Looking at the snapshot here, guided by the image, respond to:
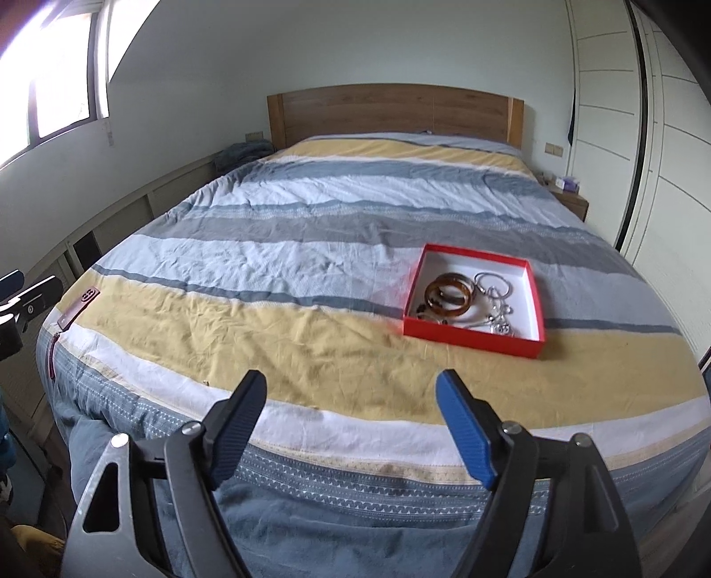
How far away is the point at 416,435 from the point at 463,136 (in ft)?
6.223

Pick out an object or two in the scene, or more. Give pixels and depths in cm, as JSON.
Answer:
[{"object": "headboard", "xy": [391, 111], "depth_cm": 153.0}, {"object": "bed cover", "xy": [311, 249], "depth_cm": 56.0}, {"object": "red box", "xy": [471, 338], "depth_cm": 33.5}]

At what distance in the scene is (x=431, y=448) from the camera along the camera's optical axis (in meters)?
0.237

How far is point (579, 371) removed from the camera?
282 mm

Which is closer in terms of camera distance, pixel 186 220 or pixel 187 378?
pixel 187 378

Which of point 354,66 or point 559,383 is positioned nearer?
point 559,383

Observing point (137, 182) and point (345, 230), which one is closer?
point (345, 230)

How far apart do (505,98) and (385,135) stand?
0.945 m

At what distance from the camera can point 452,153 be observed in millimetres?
1298

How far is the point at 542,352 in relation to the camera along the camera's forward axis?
319mm

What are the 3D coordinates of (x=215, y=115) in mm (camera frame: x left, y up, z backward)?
(1069, 1438, -1584)

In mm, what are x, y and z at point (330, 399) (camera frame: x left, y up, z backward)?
(25, -114, -299)

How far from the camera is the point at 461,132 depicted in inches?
59.48

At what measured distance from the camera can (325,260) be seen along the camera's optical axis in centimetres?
52.3

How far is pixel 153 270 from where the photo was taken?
52.9 centimetres

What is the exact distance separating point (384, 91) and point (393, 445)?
197.6 centimetres

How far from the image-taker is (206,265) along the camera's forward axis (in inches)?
21.38

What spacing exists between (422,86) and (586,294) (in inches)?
67.81
